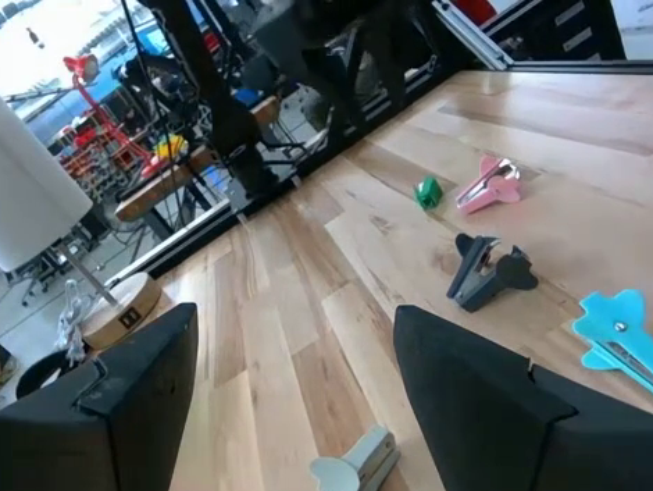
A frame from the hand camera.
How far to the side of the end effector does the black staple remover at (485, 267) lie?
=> My estimate is 15.3 centimeters to the right.
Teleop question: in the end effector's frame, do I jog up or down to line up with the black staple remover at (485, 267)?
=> Move down.
